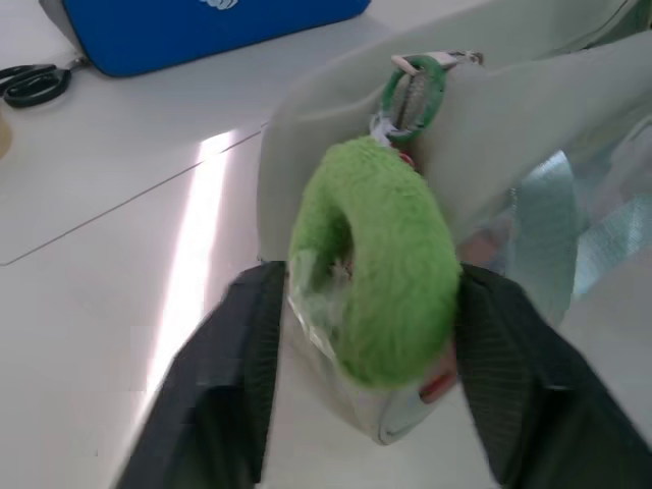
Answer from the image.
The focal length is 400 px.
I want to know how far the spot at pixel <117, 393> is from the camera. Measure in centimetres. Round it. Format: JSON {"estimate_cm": 20}
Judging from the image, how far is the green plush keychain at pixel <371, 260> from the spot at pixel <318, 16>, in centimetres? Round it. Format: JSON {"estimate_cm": 49}
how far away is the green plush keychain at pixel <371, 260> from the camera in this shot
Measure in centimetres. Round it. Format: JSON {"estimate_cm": 8}
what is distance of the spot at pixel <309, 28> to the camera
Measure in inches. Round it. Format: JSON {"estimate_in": 19}
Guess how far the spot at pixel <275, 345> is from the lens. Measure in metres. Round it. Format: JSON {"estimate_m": 0.08}
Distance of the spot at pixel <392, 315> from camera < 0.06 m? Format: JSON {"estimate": false}
